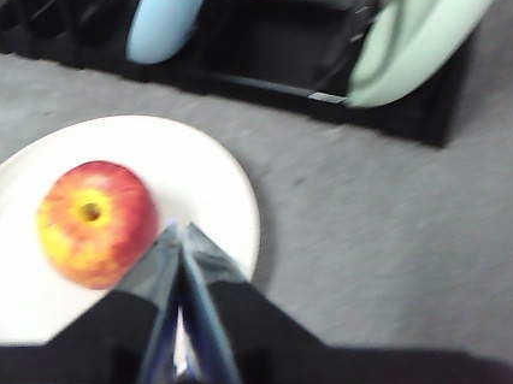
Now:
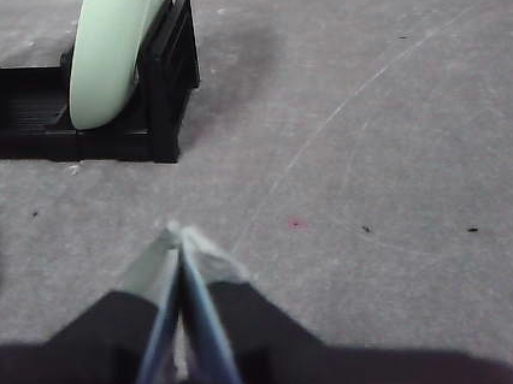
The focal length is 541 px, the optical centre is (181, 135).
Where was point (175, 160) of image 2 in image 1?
[443, 146]
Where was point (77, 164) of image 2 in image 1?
[338, 128]
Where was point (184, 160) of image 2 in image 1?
[454, 149]
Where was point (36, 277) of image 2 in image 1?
[308, 253]
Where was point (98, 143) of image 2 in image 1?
[363, 116]
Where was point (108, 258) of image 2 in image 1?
[376, 251]
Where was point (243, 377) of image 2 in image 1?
on the gripper
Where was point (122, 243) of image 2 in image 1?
[388, 238]
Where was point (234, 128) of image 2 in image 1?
[512, 116]
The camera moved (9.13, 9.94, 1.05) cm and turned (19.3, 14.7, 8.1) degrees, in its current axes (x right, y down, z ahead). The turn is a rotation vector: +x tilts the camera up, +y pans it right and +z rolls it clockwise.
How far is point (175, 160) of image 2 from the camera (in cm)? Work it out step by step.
Match in image 1: (443, 146)
Lens distortion: small
Without the rotation = (443, 146) rotated by (-19.3, -14.7, -8.1) degrees = (308, 300)
Shift in y = 300 − 160 = 140 px
Pixels from centre = 300 − 135 = 165 px
Depth = (focal length × move down − pixels from centre × move ahead) ÷ shift = (541 × 9.94 − 165 × 1.05) ÷ 140 = (5377.54 − 173.25) ÷ 140 = 5204.29 ÷ 140 = 37.2 cm
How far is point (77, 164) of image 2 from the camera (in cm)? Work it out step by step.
Match in image 1: (338, 128)
Lens distortion: small
Without the rotation = (338, 128) rotated by (-19.3, -14.7, -8.1) degrees = (209, 300)
Shift in y = 300 − 164 = 136 px
Pixels from centre = 300 − 135 = 165 px
Depth = (focal length × move down − pixels from centre × move ahead) ÷ shift = (541 × 9.94 − 165 × 1.05) ÷ 136 = (5377.54 − 173.25) ÷ 136 = 5204.29 ÷ 136 = 38.3 cm
